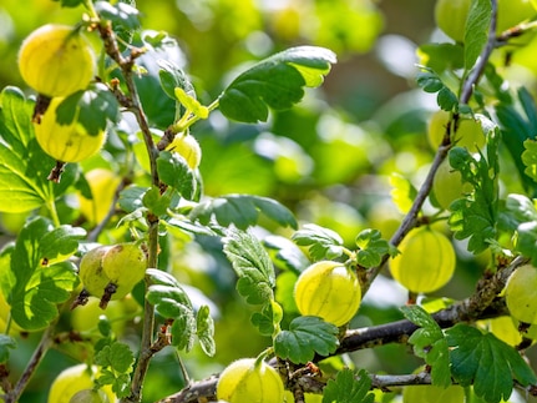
[request] Measure the width of the gooseberry located at (56, 60) from the image. Give it in inches. Tell me briefly.
[reply] About 0.7 inches, judging by the image.
[request] How far does the green leaf located at (275, 82) lie from the point of view of this shot? Give it in inches. Tell me briefly.
[reply] 13.7 inches, roughly.
